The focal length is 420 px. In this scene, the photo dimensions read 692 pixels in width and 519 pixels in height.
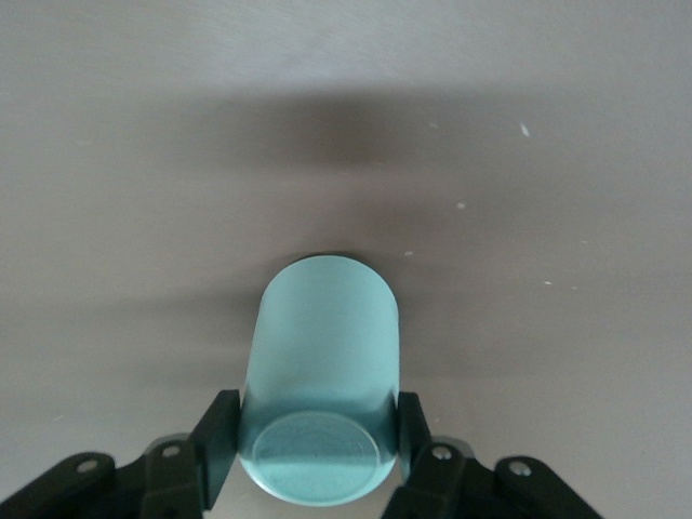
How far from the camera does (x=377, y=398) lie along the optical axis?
0.460 ft

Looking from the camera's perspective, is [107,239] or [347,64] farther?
[107,239]

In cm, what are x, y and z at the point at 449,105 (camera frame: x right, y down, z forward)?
(4.3, -6.7, 17.9)

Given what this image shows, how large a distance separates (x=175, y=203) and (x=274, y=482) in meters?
0.13

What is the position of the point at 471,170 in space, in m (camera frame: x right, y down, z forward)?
(0.056, -0.042, 0.191)

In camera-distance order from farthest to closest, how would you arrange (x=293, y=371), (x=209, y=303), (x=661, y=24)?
(x=209, y=303) > (x=661, y=24) > (x=293, y=371)

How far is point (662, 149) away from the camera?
18.6 centimetres

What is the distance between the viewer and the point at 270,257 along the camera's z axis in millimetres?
210

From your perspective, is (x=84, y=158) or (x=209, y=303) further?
(x=209, y=303)

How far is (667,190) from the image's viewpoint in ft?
0.64

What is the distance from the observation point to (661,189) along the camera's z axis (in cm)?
19.4

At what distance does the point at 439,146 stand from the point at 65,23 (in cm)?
16.2

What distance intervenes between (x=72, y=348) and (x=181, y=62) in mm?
169

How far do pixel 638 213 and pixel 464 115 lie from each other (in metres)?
0.10

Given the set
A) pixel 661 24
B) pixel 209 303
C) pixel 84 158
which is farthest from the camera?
pixel 209 303

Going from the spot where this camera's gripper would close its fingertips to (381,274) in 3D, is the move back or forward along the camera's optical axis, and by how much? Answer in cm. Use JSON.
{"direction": "forward", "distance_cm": 4.9}

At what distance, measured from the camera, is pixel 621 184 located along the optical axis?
19.3cm

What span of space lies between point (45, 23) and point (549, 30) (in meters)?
0.20

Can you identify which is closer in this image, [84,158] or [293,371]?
[293,371]

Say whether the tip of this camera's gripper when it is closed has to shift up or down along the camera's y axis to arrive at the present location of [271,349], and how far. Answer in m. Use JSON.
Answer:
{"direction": "up", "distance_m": 0.026}

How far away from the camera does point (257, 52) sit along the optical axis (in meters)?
0.17

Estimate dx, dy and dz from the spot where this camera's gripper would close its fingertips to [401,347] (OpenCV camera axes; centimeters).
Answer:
(4.0, -1.2, 6.8)

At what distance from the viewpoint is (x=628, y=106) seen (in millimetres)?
179

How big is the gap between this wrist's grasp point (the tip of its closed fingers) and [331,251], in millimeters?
78

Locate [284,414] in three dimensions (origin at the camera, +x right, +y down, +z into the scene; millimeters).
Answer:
(-20, 48, 132)

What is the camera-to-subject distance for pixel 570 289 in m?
0.22
